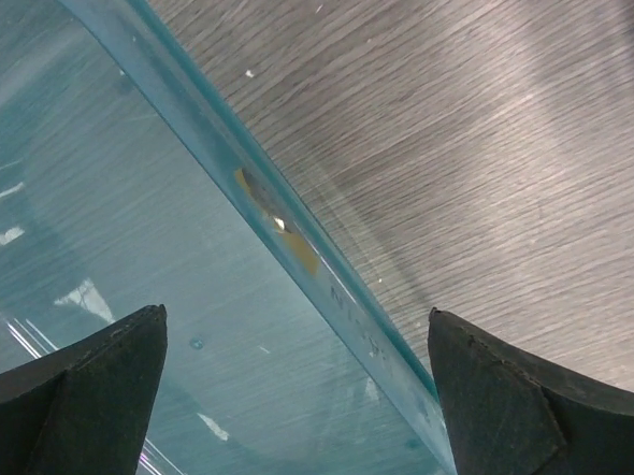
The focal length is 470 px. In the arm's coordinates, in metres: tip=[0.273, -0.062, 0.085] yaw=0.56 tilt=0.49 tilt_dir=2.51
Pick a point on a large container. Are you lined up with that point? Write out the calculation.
Large container: pixel (71, 196)
Spot straight below the gripper: (328, 236)
Error right in the image: about -0.129 m
Error up in the image: about 0.012 m
Image right, in the arm's axes = (cos(yaw), sin(yaw)) = (cos(0.56), sin(0.56)) = (0.847, 0.531)
Image up, in the arm's axes = (-sin(yaw), cos(yaw)) = (-0.531, 0.847)
Move = error right * image right + error up * image up = -0.129 * (0.847, 0.531) + 0.012 * (-0.531, 0.847) = (-0.116, -0.058) m
Target = tip + move = (0.273, -0.062) + (-0.116, -0.058) = (0.157, -0.120) m
Length of the move = sqrt((-0.116)^2 + (-0.058)^2) = 0.130 m
Lined up (within 0.02 m)? 0.130 >= 0.02, so no
